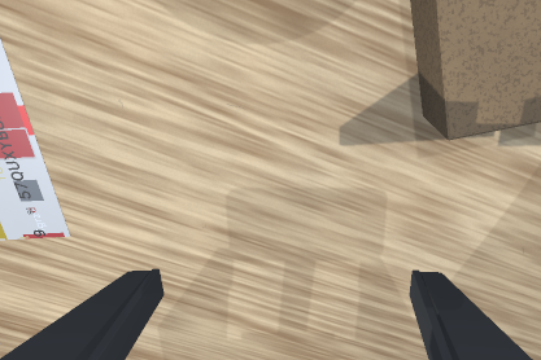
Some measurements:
The box at [507, 7] sideways from the fingers: how far?
Options: 0.07 m right | 0.07 m left
-> 0.07 m right
Along the gripper's forward direction, how far do the fingertips have left to the box at [507, 7]?
Options: 0.03 m | 0.18 m | 0.10 m | 0.06 m
-> 0.06 m
What vertical jog, in the gripper frame, puts the fingertips in line with the box at [507, 7]?
Options: 0.07 m up | 0.07 m down
-> 0.07 m up
Should the arm shift up or down, in the image from its camera, to be aimed at the point at [301, 118]?
Options: down | up
-> up
